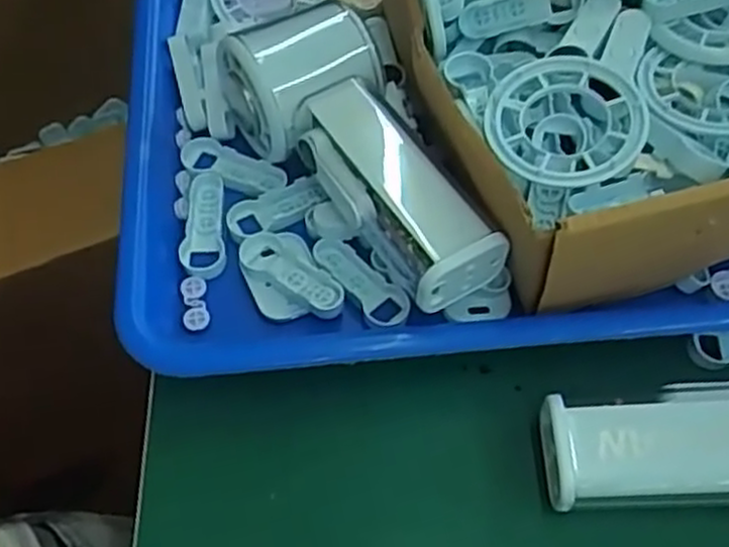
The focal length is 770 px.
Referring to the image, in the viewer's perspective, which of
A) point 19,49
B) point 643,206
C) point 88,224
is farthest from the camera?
point 19,49

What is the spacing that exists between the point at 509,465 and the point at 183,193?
0.181 meters

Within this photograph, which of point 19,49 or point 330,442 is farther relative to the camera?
point 19,49

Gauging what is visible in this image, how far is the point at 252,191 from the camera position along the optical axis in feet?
1.133

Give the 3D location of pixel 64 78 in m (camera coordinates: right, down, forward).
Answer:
(-0.335, -0.218, 0.858)

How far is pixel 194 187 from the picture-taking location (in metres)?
0.343

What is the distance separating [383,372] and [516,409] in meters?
0.055

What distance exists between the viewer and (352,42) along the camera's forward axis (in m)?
0.335

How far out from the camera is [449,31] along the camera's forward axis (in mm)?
327

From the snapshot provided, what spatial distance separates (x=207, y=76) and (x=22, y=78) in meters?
0.583

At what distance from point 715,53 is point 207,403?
23.8 centimetres

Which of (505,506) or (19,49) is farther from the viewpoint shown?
(19,49)

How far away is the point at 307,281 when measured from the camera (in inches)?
12.56

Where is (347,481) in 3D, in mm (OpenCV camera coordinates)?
(-6, 78, 289)

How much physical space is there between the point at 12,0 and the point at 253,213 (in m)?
0.520

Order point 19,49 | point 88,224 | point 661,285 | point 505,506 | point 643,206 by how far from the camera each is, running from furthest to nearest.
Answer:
point 19,49 > point 88,224 > point 661,285 > point 505,506 > point 643,206

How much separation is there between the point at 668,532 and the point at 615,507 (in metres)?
0.024

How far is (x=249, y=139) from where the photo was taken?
0.353 m

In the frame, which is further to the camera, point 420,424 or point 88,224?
point 88,224

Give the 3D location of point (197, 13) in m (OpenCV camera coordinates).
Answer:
(-0.084, -0.131, 0.387)

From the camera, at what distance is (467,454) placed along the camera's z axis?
0.968ft

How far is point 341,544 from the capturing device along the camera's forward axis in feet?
0.916

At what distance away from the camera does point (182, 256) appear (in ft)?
1.063
